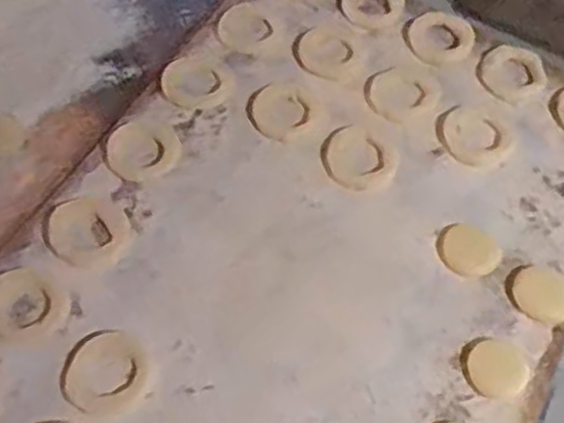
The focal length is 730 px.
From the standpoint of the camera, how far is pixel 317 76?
68.6 cm

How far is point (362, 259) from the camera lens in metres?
0.60

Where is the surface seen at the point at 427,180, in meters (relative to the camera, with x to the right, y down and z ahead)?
(0.128, -0.028, 0.641)

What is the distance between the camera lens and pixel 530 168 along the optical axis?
662mm

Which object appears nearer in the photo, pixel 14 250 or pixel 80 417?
pixel 80 417

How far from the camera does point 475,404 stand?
54.7 cm

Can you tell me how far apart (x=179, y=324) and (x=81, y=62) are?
0.29m

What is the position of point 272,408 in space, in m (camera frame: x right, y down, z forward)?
(-0.007, 0.145, 0.537)

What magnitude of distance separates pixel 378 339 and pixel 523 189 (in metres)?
0.20

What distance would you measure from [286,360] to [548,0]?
1529 millimetres

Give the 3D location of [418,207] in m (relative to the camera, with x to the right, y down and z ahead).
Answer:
(0.117, -0.004, 0.626)

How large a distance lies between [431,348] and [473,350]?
3.3 cm

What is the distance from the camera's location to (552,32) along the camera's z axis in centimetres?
182.7

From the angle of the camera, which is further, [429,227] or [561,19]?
[561,19]

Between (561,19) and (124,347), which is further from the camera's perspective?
(561,19)

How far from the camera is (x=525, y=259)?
2.002 feet

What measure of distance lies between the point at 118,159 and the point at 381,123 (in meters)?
0.24

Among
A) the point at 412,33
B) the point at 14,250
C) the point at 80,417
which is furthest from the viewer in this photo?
the point at 412,33

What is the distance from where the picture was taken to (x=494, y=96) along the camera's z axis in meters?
0.69

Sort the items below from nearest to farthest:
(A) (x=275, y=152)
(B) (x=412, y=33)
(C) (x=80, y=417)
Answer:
1. (C) (x=80, y=417)
2. (A) (x=275, y=152)
3. (B) (x=412, y=33)

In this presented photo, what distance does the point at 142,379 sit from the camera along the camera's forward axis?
1.750 feet

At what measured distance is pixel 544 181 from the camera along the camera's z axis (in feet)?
2.15

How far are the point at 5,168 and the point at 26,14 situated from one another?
0.563 ft
